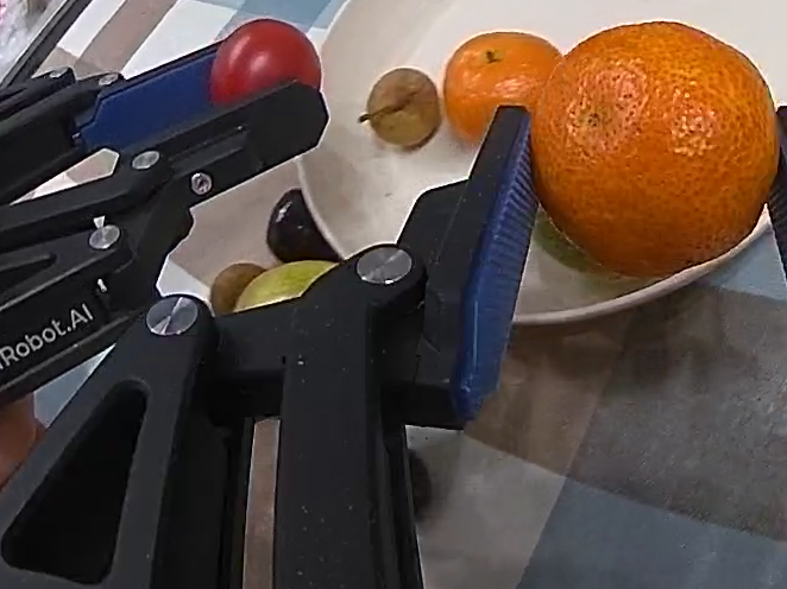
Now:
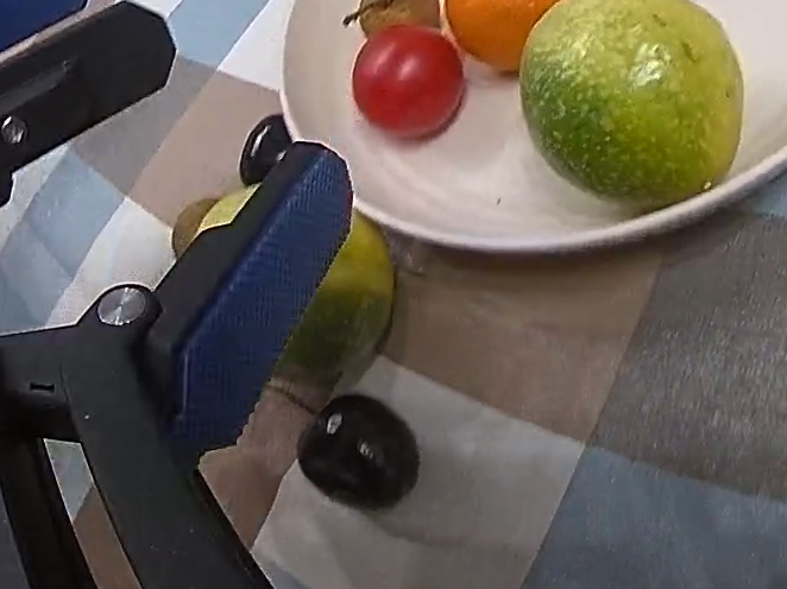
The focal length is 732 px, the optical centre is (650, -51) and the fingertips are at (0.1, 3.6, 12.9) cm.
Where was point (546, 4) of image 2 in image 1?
[530, 98]
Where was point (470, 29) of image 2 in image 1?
[466, 121]
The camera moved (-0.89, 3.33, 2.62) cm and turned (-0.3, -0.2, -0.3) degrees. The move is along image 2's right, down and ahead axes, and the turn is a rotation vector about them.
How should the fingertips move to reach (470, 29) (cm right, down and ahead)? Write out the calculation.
In image 1: (466, 121)
Lens distortion: too large to triangulate
Depth by eye: about 21.5 cm
Right of the camera: about -5.5 cm
Down from the camera: about 2.4 cm
Offset = (right, down, depth) - fingertips = (-5.5, 2.4, 21.5) - (0.1, 3.6, 12.9) = (-5.6, -1.2, 8.6) cm
Would the fingertips close on that exact spot? no
